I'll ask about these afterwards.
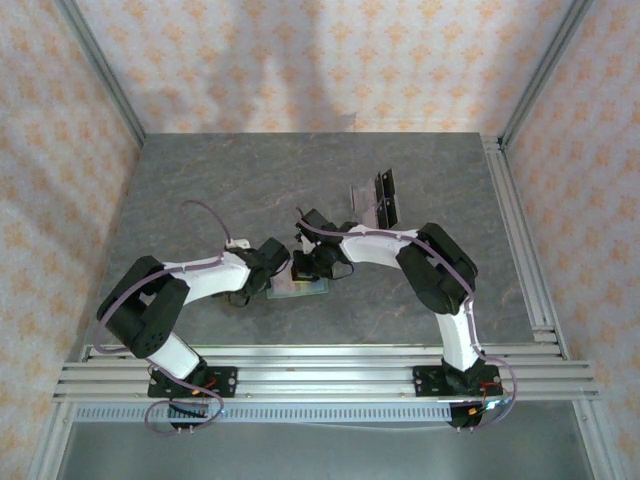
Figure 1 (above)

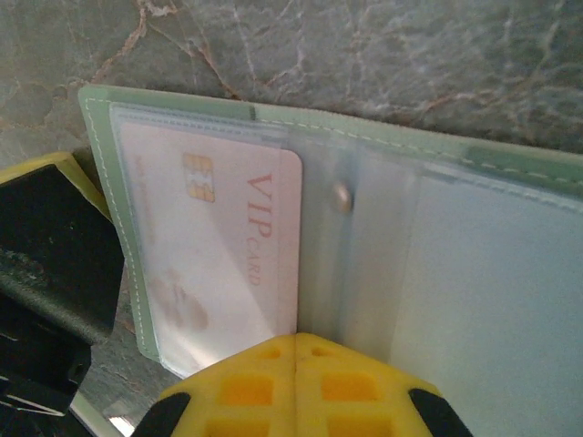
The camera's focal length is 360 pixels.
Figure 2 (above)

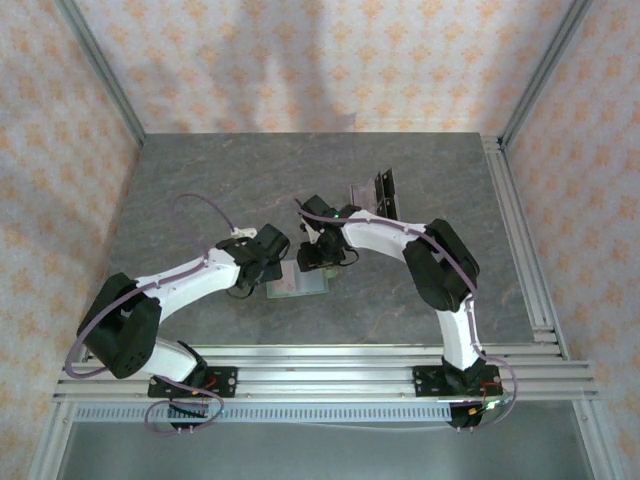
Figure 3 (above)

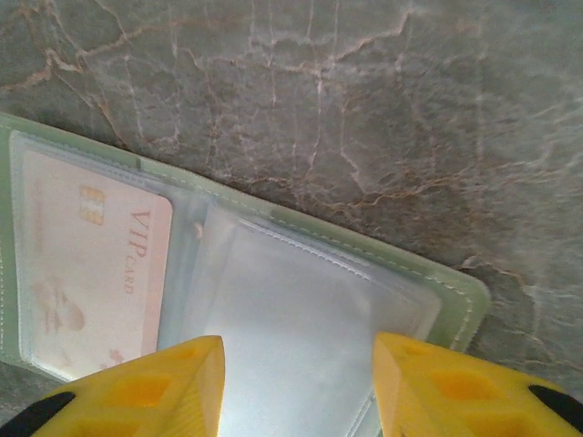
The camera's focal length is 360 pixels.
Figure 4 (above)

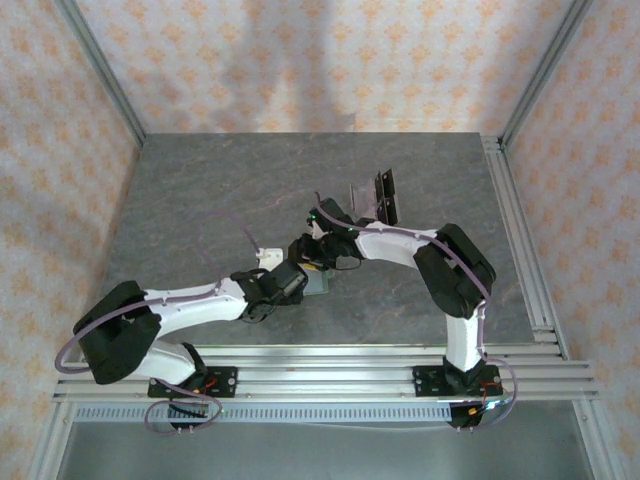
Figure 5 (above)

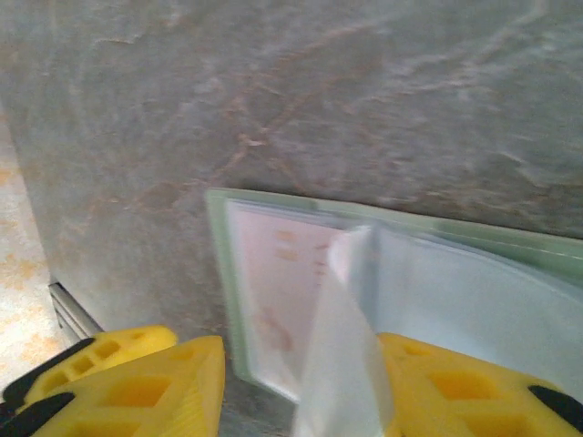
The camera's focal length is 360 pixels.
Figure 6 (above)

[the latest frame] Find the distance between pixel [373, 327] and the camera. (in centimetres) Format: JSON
{"answer_cm": 11.9}
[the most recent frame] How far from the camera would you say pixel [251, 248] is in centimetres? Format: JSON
{"answer_cm": 14.9}
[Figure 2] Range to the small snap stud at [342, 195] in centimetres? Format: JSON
{"answer_cm": 7.4}
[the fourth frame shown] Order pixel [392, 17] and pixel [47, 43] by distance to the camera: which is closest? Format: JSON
{"answer": "pixel [392, 17]"}
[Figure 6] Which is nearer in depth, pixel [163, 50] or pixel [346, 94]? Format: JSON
{"answer": "pixel [346, 94]"}
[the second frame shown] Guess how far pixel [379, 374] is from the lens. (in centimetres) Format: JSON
{"answer_cm": 6.9}
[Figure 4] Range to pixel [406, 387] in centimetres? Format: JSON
{"answer_cm": 6.6}
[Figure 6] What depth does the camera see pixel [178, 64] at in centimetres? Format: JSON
{"answer_cm": 16.4}
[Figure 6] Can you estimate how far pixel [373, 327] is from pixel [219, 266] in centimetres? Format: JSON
{"answer_cm": 9.7}
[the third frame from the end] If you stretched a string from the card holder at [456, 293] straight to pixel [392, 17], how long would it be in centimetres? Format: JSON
{"answer_cm": 6.8}
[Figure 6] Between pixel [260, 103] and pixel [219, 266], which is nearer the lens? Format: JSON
{"answer": "pixel [260, 103]"}
